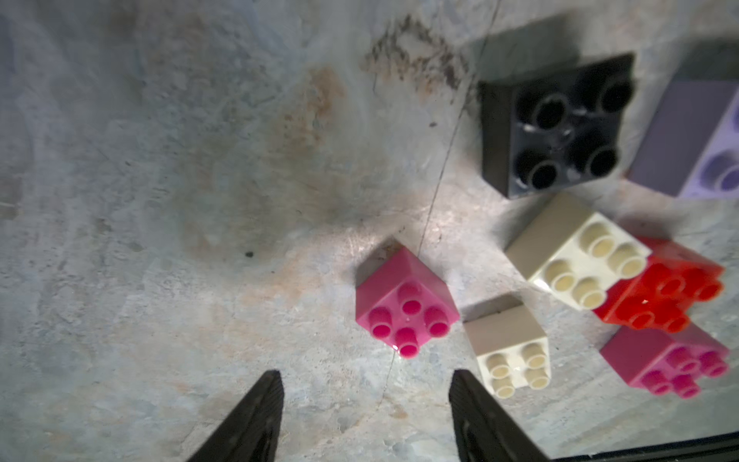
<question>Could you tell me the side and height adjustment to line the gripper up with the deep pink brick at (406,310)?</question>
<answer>About 1.6 cm to the right and 1.9 cm up.</answer>
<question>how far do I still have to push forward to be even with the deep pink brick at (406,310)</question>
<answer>About 1.5 cm.</answer>
